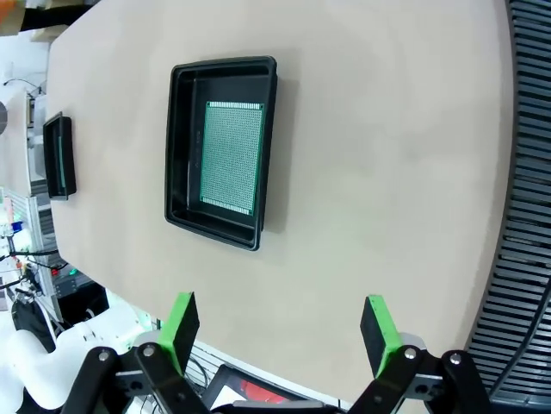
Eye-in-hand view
Input: Can you tell how far the point at (120, 295) is from the camera (centimeters)? Just the number.
Output: 54.8
Input: Estimate how far from the lens the point at (417, 106) is. [centimeters] Just the number.
Output: 22.8
Input: Looking at this photo, would you say the point at (389, 341) is nearer to the camera than the point at (221, 269)?
Output: Yes.
Input: Does the point at (485, 343) lie farther from the camera than the point at (259, 40)?
Output: No.
Input: Next, the distance between the point at (196, 86) and the point at (417, 106). [centimeters] Just the number.
Output: 25.0
Input: How far apart are the point at (120, 295) and the point at (221, 269) in real space, point to point (centimeters)? Just the number.
Output: 31.0
Input: Q: distance between the point at (485, 343) and the point at (259, 40) (centimeters)? Just the number.
Output: 37.1
Input: So is the point at (196, 86) further from the camera than 10 cm, would you say?
Output: Yes.
